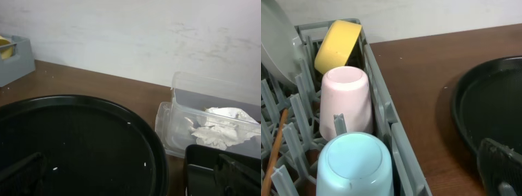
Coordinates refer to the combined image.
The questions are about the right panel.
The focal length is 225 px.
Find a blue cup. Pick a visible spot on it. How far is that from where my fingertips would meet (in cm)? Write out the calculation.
Where the fingertips would meet: at (368, 151), depth ≈ 9.5 cm
Blue cup: at (355, 165), depth ≈ 16.6 cm
Ahead = object depth − fingertip depth = 16.6 − 9.5 = 7.1 cm
Right of the fingertips ≈ -1.0 cm
Down from the fingertips ≈ 3.5 cm
Distance = √(ahead² + right² + down²) = √(7.1² + (-1.0)² + 3.5²) = 8.0 cm
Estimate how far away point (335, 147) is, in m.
0.18
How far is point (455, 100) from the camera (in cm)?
35.4
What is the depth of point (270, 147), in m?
0.30
